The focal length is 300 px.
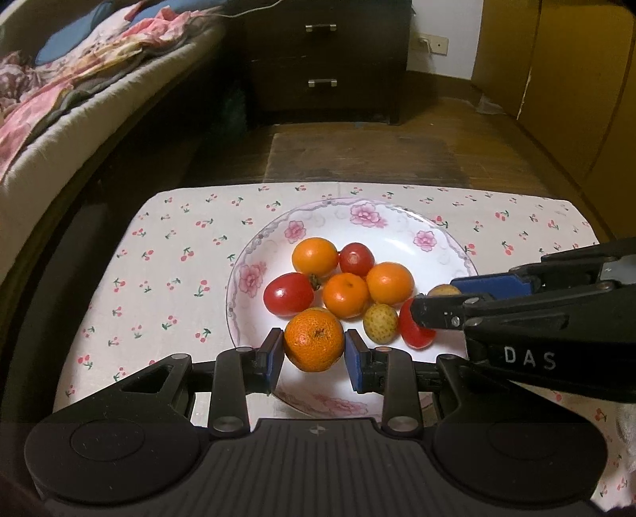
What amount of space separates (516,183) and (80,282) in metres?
1.08

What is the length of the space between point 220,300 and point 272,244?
0.210ft

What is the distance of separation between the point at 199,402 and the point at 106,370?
0.09 m

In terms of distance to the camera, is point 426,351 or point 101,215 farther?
point 101,215

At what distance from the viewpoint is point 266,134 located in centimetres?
90.9

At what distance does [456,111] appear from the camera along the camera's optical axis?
3.542 ft

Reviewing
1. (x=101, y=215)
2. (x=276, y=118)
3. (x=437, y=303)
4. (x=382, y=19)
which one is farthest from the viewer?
(x=276, y=118)

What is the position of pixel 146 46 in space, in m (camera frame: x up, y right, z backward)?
(0.389, -0.300, -0.346)

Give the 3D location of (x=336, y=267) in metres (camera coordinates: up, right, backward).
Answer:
(0.001, 0.015, -0.228)

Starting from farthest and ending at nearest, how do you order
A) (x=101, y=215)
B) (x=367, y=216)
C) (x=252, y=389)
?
1. (x=101, y=215)
2. (x=367, y=216)
3. (x=252, y=389)

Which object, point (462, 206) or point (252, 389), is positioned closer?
point (252, 389)

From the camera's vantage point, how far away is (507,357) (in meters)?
0.08

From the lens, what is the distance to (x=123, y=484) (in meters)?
0.04

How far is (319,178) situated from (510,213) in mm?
235

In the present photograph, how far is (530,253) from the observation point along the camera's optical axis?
253mm

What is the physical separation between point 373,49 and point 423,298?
0.92 m

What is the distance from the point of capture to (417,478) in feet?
0.14

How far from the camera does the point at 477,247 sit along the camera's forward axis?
0.26 m

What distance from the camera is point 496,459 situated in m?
0.04

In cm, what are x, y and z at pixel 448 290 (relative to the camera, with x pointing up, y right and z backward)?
(-1.4, 7.9, -16.4)

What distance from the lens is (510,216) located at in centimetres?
27.9

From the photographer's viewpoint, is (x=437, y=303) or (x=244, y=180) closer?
(x=437, y=303)

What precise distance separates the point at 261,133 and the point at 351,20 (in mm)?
486
